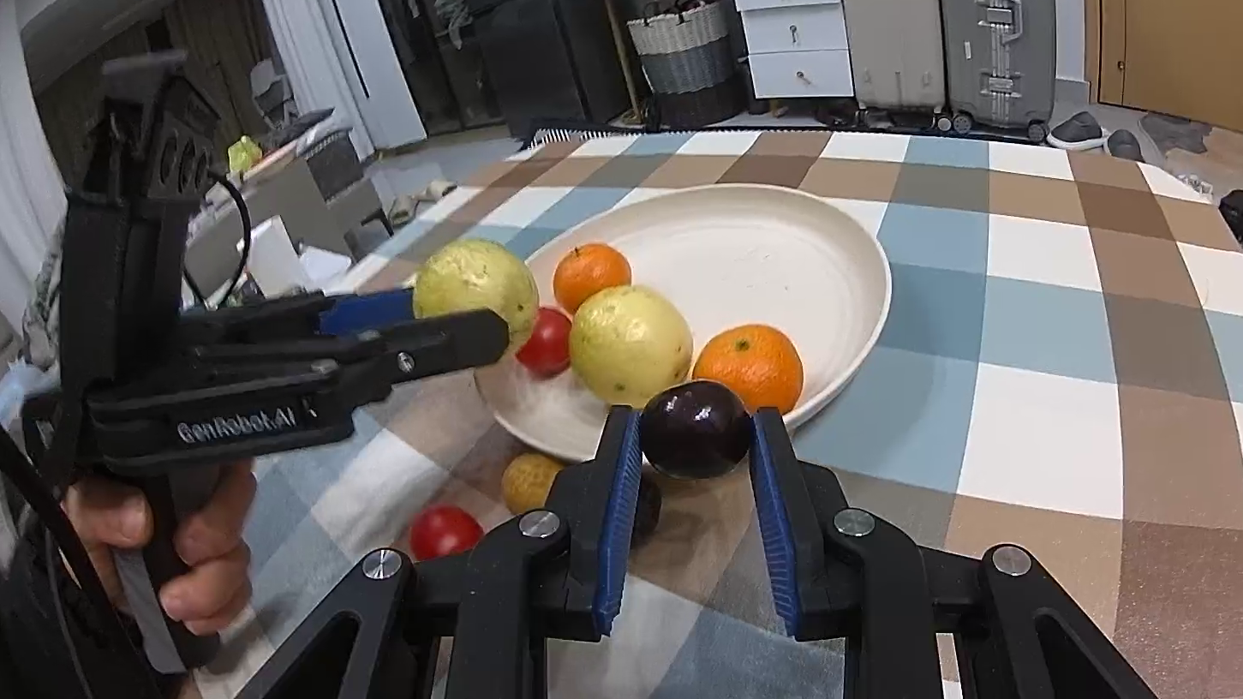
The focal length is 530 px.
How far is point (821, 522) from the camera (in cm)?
8.3
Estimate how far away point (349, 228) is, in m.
1.640
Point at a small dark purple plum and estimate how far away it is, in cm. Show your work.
Pixel: (696, 429)
Opposite edges: (695, 381), (695, 479)
Apparent size = 479 - 381 = 98 px
Actual size ≈ 2.3 cm
Depth = focal length × actual size / apparent size = 530 × 2.3 / 98 = 12.4 cm
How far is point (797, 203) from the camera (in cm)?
29.0
